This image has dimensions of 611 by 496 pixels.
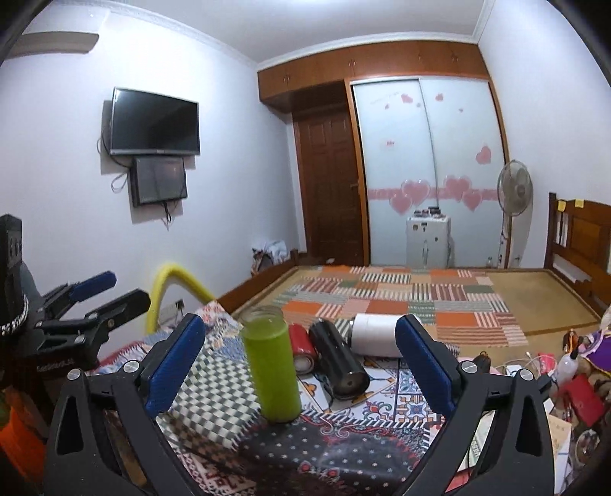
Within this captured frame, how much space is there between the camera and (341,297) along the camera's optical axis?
1143 millimetres

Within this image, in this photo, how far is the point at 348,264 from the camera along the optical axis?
308.5 centimetres

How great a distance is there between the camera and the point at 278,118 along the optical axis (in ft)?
8.906

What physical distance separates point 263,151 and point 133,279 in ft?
6.285

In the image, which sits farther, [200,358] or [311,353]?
[200,358]

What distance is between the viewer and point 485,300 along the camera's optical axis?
836 mm

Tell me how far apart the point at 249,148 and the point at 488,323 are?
2387 millimetres

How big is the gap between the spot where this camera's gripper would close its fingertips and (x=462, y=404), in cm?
9.5

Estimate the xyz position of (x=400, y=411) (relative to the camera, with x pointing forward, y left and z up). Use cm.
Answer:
(27.8, -15.6, -24.2)

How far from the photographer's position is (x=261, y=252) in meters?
2.218

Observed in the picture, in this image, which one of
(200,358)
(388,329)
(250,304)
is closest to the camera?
(388,329)

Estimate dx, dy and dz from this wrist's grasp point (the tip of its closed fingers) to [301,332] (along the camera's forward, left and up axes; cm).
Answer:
(33.7, -0.6, -12.5)

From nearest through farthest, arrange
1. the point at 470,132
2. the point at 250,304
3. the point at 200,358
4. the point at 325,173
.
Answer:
the point at 200,358
the point at 250,304
the point at 470,132
the point at 325,173

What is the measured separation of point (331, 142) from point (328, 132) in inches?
5.68

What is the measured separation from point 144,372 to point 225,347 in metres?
0.500

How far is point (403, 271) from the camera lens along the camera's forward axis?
1.372 meters

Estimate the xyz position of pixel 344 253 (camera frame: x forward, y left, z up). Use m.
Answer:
(3.073, -0.600, 0.003)

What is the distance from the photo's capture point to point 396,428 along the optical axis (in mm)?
247

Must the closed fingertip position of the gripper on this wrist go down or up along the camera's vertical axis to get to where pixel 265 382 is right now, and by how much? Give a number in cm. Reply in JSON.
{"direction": "down", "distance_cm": 13.4}

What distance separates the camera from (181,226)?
1503 millimetres

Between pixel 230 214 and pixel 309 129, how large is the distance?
1696mm

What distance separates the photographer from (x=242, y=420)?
296mm

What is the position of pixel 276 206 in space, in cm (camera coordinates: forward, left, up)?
(272.1, 25.5, 55.0)

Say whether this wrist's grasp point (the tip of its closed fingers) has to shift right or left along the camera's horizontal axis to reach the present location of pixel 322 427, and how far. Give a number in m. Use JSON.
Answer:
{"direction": "right", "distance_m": 0.034}

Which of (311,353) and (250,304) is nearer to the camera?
(311,353)

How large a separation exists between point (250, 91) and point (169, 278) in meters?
2.116

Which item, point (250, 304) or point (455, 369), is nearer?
point (455, 369)
